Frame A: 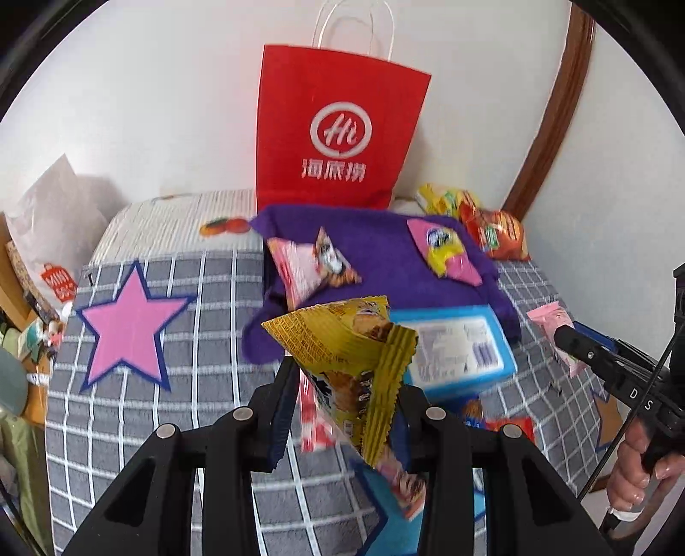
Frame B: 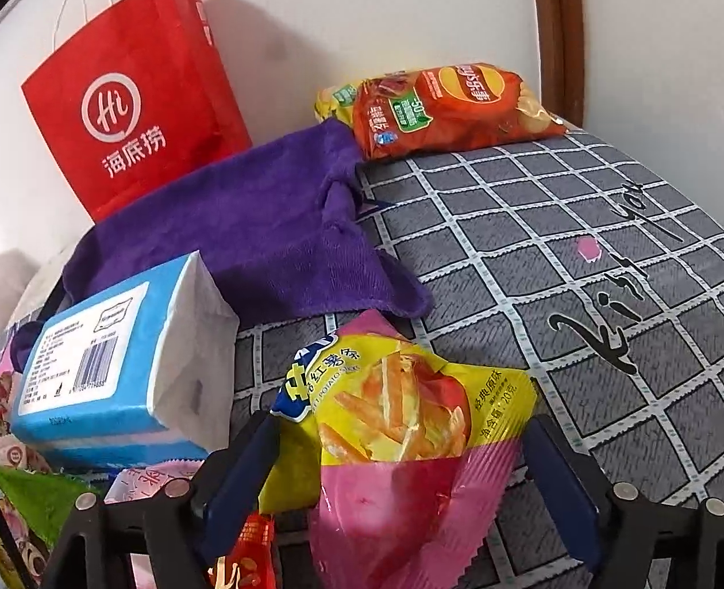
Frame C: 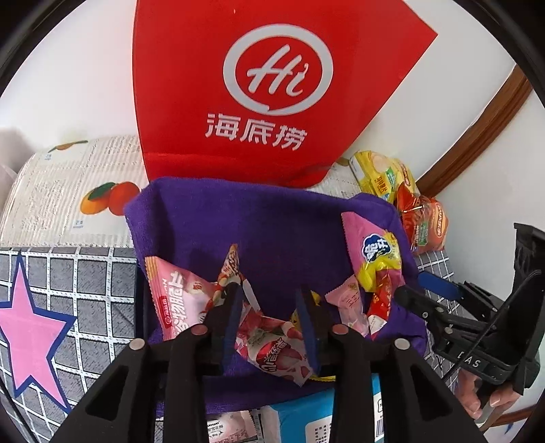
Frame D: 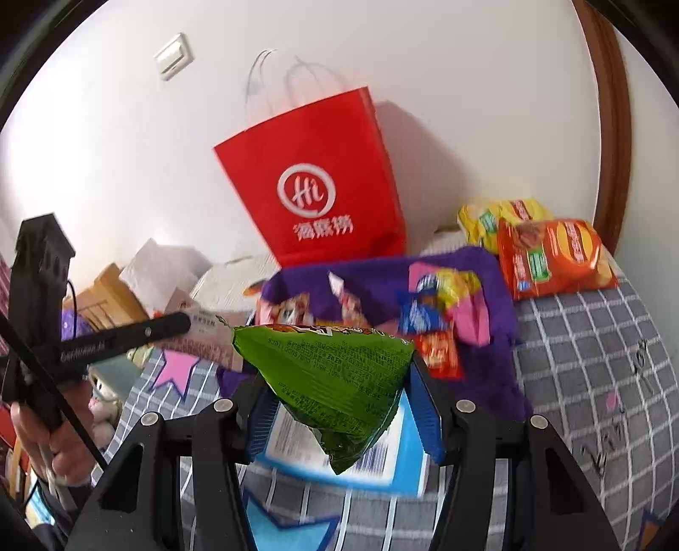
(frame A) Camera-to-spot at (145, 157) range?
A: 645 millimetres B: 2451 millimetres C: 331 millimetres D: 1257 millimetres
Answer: C
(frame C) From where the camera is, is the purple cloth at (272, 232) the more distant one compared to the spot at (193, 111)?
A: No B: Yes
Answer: B
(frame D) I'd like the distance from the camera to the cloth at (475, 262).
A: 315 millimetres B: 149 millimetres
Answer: A
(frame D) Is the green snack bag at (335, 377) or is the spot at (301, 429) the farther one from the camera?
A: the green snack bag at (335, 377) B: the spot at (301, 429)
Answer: B
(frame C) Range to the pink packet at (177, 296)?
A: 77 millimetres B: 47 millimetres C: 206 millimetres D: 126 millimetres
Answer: D
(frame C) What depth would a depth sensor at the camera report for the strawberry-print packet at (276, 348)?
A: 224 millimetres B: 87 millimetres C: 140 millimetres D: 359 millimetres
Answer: C
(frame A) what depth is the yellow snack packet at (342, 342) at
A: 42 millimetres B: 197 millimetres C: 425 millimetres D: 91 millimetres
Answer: D
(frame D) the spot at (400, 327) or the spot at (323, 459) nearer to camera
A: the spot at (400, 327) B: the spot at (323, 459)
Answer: B
